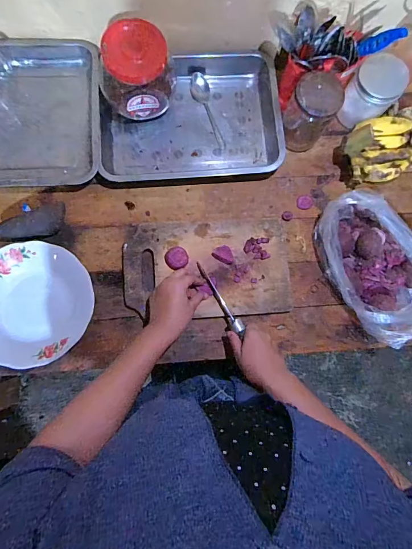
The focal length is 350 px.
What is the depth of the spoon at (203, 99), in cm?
67.7
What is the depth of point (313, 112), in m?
0.599
